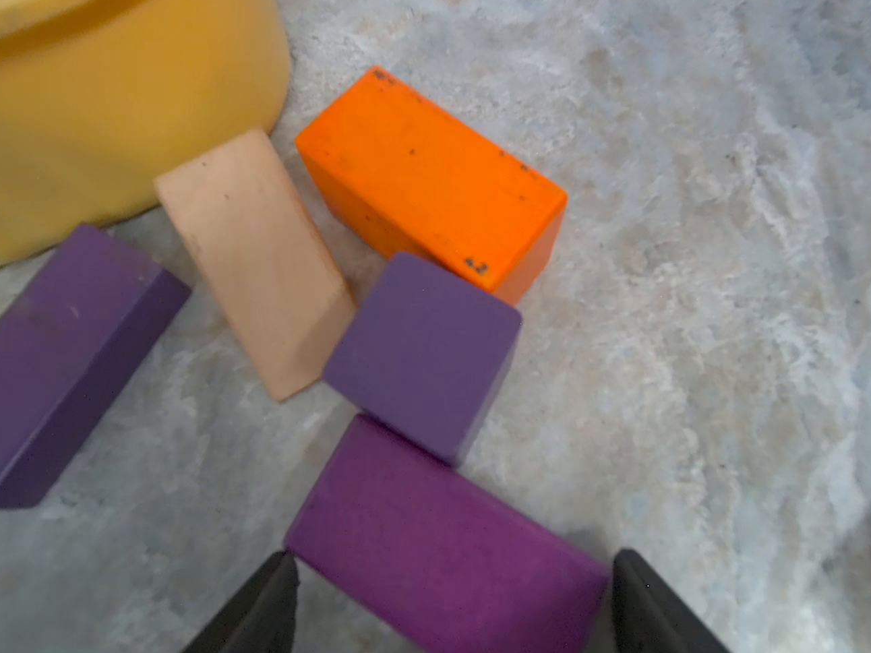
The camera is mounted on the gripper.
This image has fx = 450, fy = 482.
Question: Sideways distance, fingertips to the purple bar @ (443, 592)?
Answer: Left 0.3 cm.

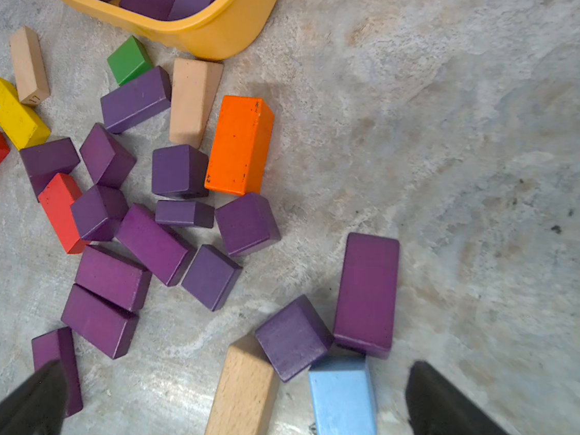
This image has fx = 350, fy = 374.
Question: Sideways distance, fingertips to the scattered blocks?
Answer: Left 6.9 cm.

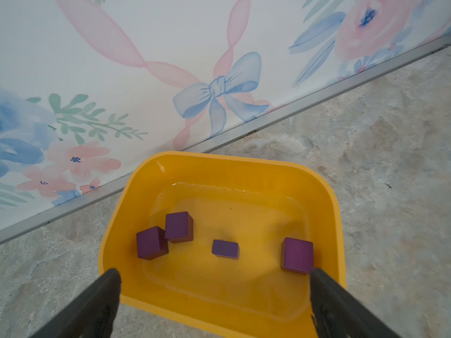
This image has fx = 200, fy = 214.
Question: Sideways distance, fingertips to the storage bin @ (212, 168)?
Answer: Left 0.4 cm.

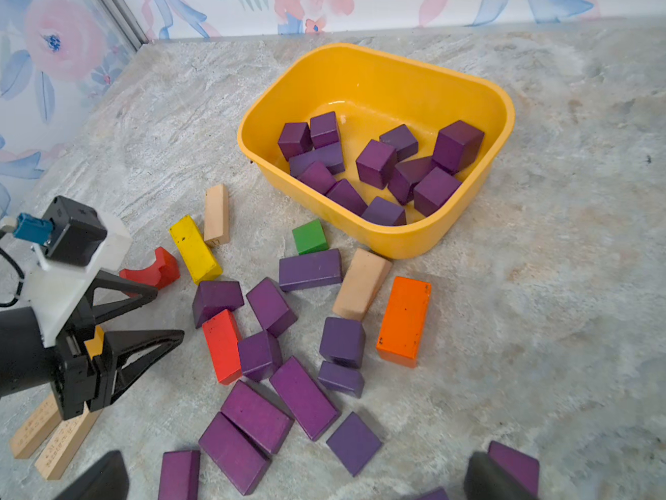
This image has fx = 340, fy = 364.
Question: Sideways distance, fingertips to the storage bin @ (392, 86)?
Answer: Right 9.5 cm.

